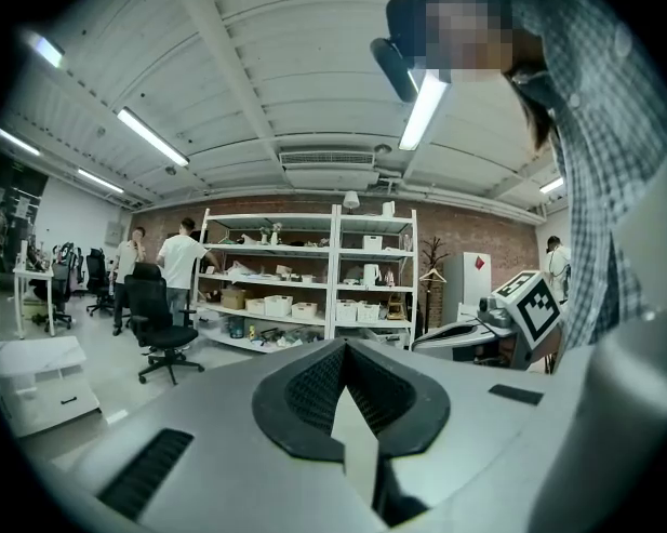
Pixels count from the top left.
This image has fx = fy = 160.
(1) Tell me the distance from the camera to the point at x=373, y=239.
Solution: 2.1 m.
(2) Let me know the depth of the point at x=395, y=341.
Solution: 1.7 m.
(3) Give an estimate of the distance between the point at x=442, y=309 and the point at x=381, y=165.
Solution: 2.5 m.
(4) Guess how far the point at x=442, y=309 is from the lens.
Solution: 2.3 m.
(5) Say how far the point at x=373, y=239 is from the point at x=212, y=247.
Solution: 2.2 m.
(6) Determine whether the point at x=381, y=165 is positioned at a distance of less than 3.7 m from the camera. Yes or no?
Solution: Yes.
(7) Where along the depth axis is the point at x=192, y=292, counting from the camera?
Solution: 2.4 m.
